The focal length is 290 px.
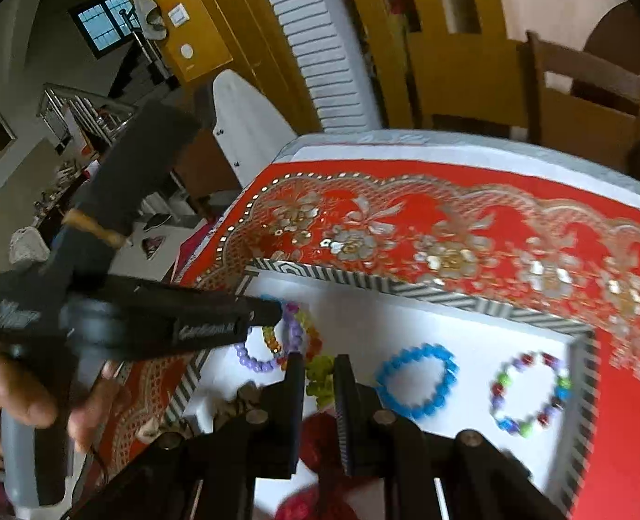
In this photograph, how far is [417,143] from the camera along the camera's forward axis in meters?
0.404

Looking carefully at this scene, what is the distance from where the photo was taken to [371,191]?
0.358 meters

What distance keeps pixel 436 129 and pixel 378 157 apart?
0.531m

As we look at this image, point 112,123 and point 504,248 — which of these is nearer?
point 504,248

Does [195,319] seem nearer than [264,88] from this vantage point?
Yes

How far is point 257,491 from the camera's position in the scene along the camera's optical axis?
16.9cm

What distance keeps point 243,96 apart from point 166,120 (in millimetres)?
761

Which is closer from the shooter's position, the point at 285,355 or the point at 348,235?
the point at 285,355

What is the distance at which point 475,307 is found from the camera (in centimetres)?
19.5

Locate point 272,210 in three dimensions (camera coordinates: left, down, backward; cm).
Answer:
(6.7, -7.1, -39.8)

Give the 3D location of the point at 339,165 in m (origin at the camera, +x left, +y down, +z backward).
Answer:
(-0.031, -0.146, -0.421)

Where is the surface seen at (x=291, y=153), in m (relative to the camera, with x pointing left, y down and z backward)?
(0.052, -0.199, -0.501)

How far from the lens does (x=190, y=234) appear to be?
1.920 meters

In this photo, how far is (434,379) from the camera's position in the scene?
0.192 metres

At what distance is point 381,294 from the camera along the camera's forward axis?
0.240 metres

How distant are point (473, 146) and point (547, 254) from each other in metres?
0.214

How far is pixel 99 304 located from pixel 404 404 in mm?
203

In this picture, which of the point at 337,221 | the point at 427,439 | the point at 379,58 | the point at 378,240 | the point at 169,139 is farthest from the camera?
the point at 379,58

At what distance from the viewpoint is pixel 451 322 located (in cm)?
21.5

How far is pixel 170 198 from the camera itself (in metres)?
2.083

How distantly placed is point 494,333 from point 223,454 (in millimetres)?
218

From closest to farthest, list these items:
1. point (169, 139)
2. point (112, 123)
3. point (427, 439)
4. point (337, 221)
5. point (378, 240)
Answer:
1. point (427, 439)
2. point (169, 139)
3. point (378, 240)
4. point (337, 221)
5. point (112, 123)

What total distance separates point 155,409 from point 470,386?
31.8 cm
